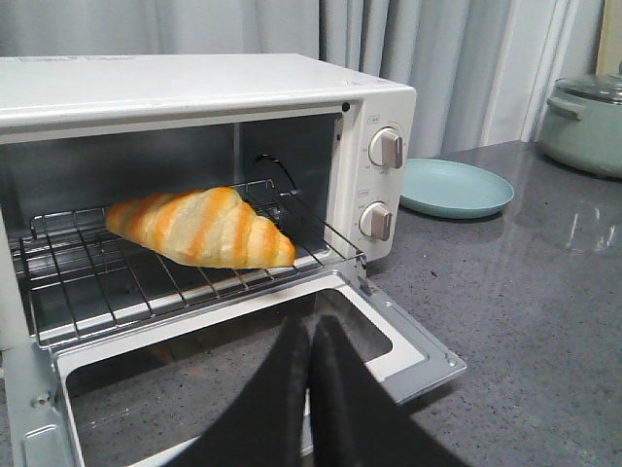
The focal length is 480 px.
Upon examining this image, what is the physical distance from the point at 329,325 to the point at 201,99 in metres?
0.26

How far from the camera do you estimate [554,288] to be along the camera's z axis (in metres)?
0.50

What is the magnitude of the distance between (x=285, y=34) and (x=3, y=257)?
18.19 inches

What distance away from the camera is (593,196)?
71.1 centimetres

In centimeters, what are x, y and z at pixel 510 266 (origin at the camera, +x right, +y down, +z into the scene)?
(22.1, 5.7, 53.5)

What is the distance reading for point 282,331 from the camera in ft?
0.34

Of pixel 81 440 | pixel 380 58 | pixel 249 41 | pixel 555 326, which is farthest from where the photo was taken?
pixel 380 58

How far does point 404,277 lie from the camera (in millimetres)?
509

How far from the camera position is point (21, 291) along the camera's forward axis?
14.44 inches

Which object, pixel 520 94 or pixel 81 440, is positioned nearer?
pixel 81 440

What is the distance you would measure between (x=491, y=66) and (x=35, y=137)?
0.79 metres

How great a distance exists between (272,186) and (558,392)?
0.34 meters

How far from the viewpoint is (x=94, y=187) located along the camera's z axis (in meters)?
0.49

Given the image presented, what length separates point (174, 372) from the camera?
0.38 m

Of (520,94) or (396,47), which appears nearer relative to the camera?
(396,47)

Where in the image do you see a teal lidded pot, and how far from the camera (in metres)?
(587, 122), 0.810 metres

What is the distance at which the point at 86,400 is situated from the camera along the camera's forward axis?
0.35 m

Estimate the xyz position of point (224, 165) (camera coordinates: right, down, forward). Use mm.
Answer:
(-103, -57, 564)
